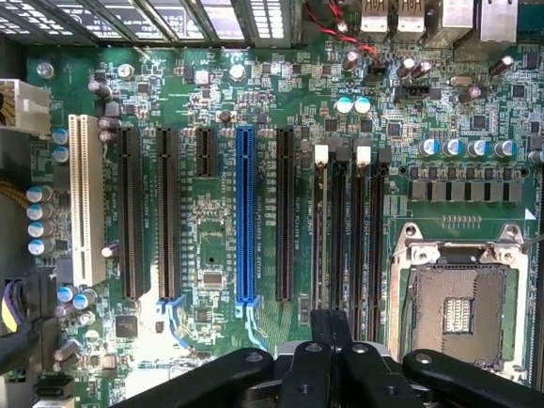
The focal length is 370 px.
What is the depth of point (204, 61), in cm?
19.3
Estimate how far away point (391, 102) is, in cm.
19.6
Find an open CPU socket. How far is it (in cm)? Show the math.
Position in the image: (460, 308)
Endpoints: (390, 296), (525, 302)
Apparent size = √((525 − 390)² + (302 − 296)²) = 135 px
True size ≈ 7.6 cm
Depth = focal length × true size ÷ apparent size = 370 × 7.6 ÷ 135 = 20.8 cm
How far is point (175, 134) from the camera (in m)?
0.191
